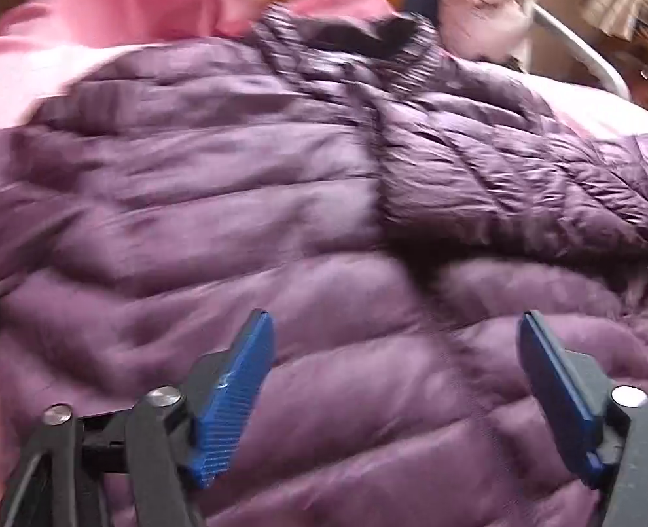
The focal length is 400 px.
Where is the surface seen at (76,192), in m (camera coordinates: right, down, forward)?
(-0.136, -0.033, 0.186)

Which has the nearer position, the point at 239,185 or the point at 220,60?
the point at 239,185

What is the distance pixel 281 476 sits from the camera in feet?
0.439

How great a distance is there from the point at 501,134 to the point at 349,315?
191 millimetres

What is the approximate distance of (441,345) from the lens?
0.590ft

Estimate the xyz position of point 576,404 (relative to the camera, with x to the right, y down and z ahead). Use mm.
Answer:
(57, 35, 77)

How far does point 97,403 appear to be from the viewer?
0.136 meters

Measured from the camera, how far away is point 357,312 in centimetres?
18.2

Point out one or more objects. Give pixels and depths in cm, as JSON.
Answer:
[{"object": "purple quilted puffer jacket", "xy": [241, 203], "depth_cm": 20.6}]

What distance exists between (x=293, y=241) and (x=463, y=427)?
11.7cm

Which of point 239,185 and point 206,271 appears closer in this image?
point 206,271

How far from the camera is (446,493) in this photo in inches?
5.26

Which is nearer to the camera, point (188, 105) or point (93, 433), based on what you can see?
point (93, 433)

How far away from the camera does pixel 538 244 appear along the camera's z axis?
21.4cm

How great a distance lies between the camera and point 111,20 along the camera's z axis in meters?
0.597

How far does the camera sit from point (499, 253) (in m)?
0.215

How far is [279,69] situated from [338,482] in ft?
0.884

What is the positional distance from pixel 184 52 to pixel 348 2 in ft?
1.949
